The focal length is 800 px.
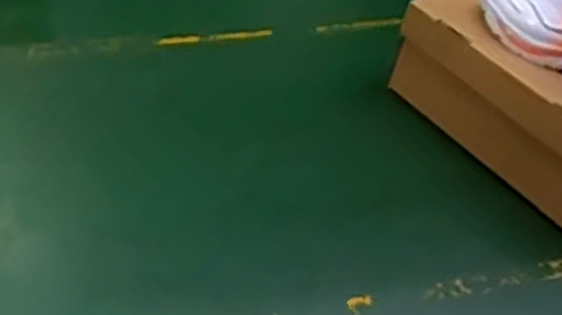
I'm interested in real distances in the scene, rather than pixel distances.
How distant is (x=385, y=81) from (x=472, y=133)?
0.438 feet

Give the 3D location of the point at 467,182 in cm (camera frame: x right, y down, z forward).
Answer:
(20.6, 3.0, 92.5)

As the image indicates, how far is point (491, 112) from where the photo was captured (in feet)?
2.88

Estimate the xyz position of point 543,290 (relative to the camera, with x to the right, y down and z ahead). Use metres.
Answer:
(0.247, 0.127, 0.783)

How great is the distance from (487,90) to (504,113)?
31 mm

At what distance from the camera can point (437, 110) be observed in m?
0.94

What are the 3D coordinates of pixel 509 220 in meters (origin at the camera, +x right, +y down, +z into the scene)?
(0.244, 0.069, 0.892)

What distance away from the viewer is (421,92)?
94.9cm

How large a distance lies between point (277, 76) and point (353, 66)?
9.4 centimetres

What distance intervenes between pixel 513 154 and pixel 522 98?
0.224 ft

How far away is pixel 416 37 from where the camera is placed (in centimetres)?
94.5

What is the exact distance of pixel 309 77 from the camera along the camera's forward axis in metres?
1.00

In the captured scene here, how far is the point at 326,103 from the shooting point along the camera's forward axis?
99.1 cm

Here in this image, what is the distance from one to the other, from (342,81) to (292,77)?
62 mm

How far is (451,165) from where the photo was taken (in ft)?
3.08

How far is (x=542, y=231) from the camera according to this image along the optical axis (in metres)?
0.87

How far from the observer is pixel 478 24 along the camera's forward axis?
0.88 metres
